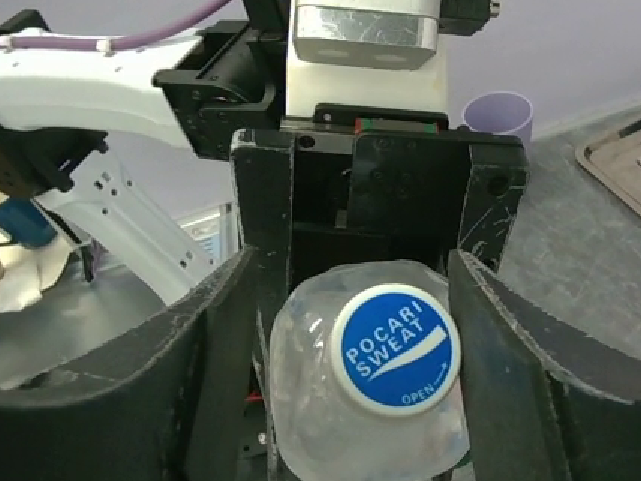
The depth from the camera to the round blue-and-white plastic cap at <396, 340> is 134 millimeters.
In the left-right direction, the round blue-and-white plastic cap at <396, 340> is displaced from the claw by 10 millimeters to the right.
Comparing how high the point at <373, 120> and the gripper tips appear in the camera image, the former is higher.
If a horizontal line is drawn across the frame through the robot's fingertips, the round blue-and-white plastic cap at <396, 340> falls below it.
